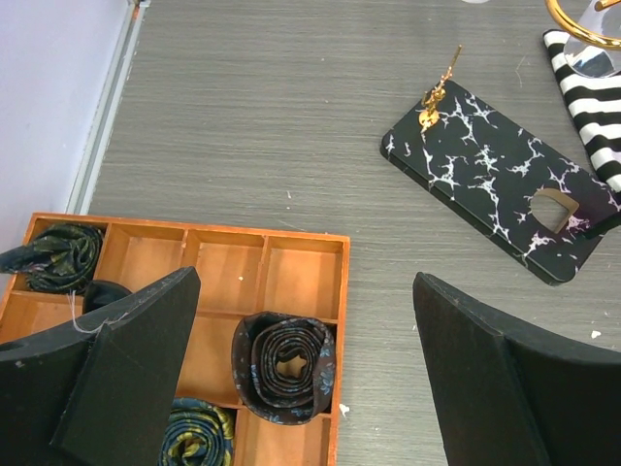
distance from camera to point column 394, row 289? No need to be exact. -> 42 centimeters
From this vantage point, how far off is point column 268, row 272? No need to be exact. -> 43 centimeters
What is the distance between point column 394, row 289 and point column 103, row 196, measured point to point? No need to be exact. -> 37 centimeters
